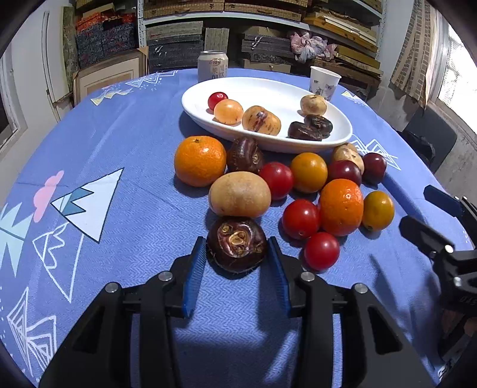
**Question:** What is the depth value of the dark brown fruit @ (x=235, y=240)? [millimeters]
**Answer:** 112 millimeters.

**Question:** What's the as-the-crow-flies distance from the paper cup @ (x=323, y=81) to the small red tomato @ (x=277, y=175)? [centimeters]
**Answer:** 31.5 centimeters.

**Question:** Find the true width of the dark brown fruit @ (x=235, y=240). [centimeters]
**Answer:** 3.8 centimeters.

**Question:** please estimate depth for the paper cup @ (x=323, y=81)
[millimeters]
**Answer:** 299 millimeters.

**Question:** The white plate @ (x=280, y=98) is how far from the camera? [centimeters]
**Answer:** 31.2 centimeters.

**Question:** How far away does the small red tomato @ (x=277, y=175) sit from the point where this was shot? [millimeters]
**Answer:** 144 millimeters.

